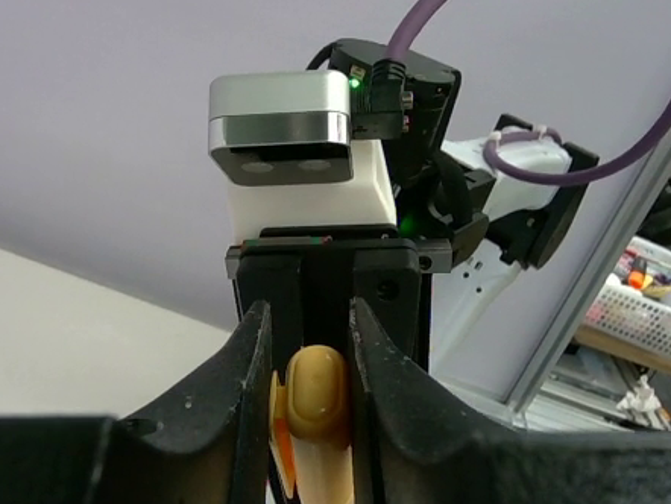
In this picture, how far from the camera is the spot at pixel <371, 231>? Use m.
0.208 m
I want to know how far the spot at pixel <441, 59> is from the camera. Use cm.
72.9 cm
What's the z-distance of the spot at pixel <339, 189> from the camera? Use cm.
20.0 cm
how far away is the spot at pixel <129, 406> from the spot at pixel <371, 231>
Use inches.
22.1 in
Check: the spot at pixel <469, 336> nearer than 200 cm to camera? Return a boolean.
true
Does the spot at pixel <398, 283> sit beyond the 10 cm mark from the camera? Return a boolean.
true
